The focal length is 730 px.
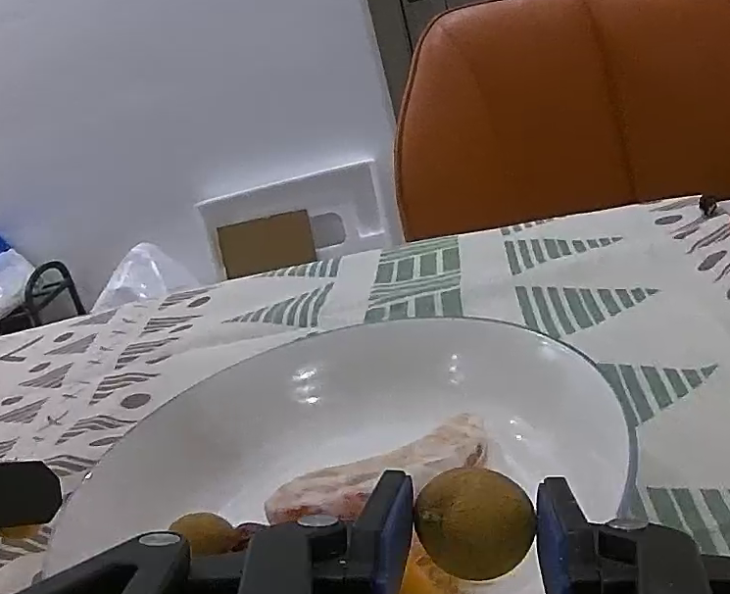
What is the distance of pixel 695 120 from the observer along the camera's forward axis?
0.706 metres

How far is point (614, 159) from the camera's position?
739mm

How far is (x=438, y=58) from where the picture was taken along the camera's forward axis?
72.2 cm

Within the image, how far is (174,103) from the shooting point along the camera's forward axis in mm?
1781

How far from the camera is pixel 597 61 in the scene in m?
0.730

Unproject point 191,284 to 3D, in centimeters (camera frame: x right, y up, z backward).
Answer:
(-44.5, 3.2, -183.8)

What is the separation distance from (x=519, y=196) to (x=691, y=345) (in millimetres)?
424

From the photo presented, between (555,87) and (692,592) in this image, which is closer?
(692,592)

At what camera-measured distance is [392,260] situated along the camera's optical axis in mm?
513

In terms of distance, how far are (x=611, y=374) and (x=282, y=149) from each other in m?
1.566

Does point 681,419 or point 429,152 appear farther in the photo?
point 429,152

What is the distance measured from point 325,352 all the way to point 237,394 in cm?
4.4

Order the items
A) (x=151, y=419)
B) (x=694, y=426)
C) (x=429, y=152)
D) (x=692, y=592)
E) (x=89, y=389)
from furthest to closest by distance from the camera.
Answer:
(x=429, y=152) → (x=89, y=389) → (x=151, y=419) → (x=694, y=426) → (x=692, y=592)

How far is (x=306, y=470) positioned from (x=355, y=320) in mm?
139

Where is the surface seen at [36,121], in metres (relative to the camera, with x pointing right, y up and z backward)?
(-0.922, 0.481, -1.847)

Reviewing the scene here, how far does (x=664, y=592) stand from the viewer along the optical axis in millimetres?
73

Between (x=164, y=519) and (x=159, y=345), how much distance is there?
216 mm

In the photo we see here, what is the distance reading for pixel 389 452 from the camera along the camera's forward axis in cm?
29.4

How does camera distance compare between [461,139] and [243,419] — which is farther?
[461,139]

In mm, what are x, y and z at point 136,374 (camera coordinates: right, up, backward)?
(-146, -48, -447)

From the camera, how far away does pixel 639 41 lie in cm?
71.5

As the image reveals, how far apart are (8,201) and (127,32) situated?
627 millimetres

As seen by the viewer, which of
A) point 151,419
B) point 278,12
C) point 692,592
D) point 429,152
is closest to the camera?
point 692,592
